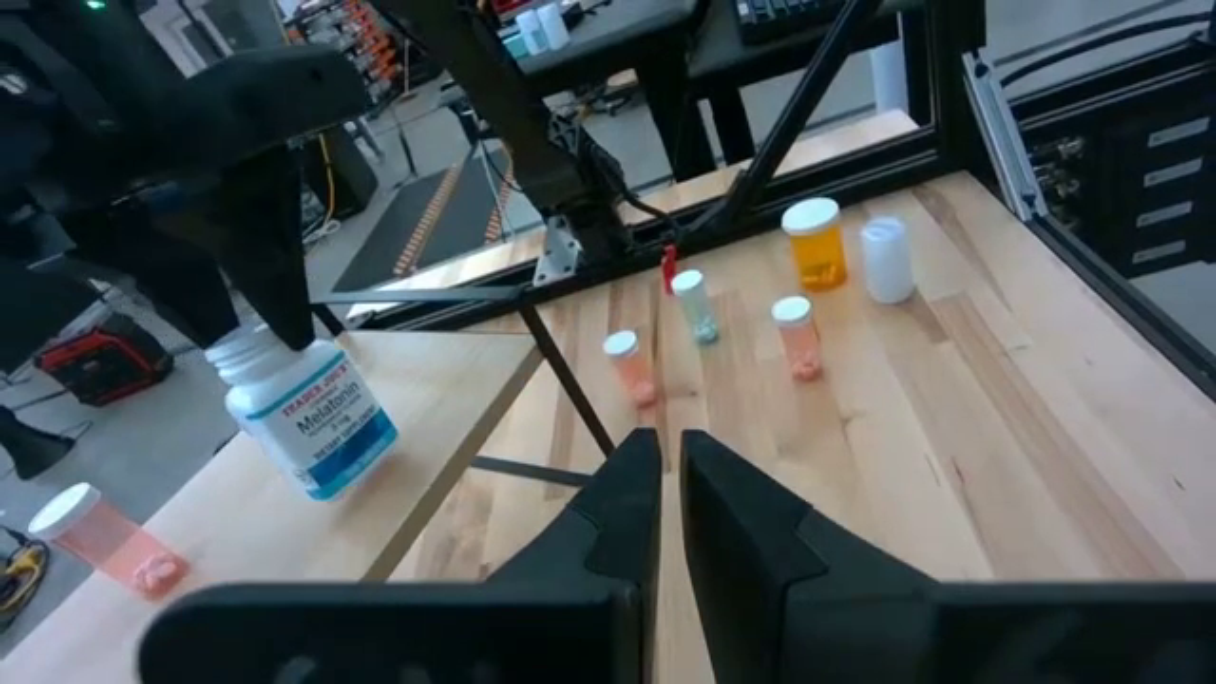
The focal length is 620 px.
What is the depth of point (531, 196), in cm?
60.1
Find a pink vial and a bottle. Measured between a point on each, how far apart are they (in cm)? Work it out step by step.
Pink vial: at (78, 521), depth: about 27.5 cm
Bottle: at (301, 401), depth: about 27.2 cm
Offset in the image plane: about 11.7 cm
Depth offset = 27.5 - 27.2 = 0.3 cm
Distance = sqrt(offset in the image plane^2 + depth offset^2) = sqrt(11.7^2 + 0.3^2) = 11.7 cm
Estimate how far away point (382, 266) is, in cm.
311.9
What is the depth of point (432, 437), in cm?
31.8
